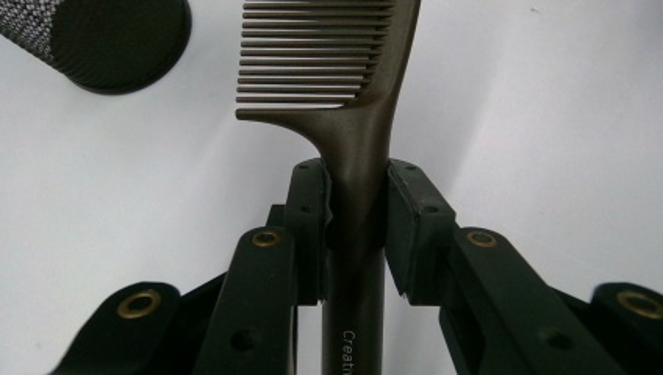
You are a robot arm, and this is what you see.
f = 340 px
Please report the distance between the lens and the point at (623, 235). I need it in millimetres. 160
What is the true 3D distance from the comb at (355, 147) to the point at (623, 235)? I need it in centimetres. 15.5
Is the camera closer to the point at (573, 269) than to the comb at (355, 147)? no
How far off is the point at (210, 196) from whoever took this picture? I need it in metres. 0.177
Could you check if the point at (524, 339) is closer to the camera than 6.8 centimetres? yes
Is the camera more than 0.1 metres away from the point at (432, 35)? yes
